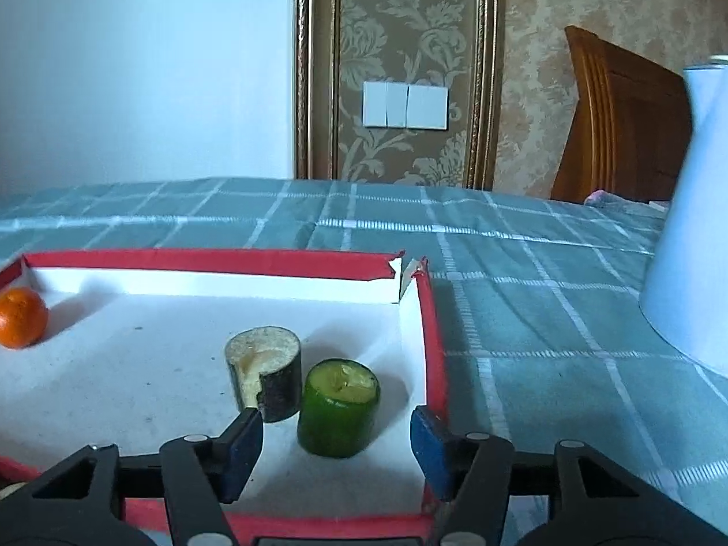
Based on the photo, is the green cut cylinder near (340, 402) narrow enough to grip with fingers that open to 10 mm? no
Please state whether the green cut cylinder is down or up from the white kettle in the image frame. down
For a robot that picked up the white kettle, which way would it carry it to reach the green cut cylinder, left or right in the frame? left
